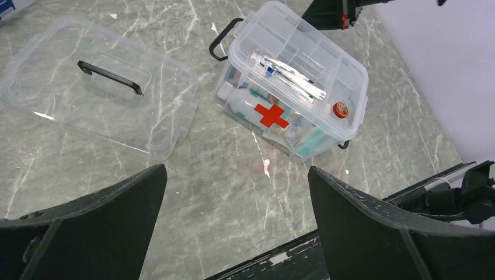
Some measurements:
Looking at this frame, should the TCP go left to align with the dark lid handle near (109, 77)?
yes
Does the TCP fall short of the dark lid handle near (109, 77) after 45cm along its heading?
no
